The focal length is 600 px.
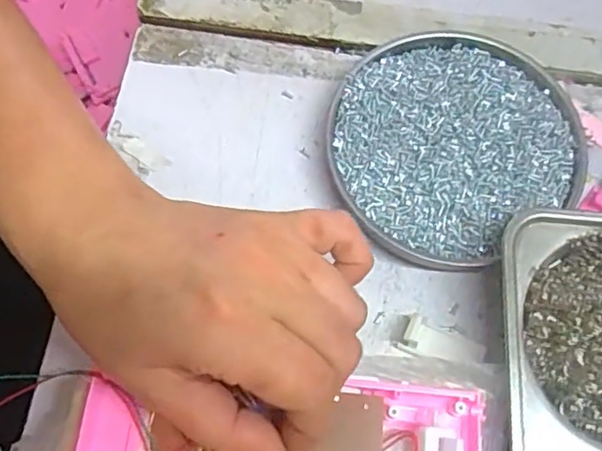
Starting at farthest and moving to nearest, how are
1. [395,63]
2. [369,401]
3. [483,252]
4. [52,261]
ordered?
[395,63] → [483,252] → [369,401] → [52,261]

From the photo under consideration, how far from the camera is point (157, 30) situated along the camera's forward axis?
0.366 metres

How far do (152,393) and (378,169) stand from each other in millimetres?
164

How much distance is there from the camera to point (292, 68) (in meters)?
0.359

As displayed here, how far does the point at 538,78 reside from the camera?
0.329m

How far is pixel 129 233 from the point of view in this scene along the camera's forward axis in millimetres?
217

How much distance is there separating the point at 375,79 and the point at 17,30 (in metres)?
0.176

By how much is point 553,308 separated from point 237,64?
0.222 metres

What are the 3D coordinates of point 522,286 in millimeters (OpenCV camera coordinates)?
(102, 28, 272)

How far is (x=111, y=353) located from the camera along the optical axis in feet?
0.687

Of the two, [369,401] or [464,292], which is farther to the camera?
[464,292]

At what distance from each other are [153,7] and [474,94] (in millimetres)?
195

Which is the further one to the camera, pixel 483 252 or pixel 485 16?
pixel 485 16

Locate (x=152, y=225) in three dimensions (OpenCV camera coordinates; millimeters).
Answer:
(-54, 0, 222)

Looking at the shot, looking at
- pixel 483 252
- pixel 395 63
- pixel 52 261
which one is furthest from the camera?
pixel 395 63

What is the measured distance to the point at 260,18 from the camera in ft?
1.182

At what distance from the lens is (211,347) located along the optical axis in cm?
19.3

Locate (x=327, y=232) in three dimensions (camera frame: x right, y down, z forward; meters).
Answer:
(0.010, 0.003, 0.238)

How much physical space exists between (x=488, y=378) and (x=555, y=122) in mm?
146

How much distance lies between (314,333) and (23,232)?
0.115 meters

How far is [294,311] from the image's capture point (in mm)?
206

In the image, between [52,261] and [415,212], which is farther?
[415,212]

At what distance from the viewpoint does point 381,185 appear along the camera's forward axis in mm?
312
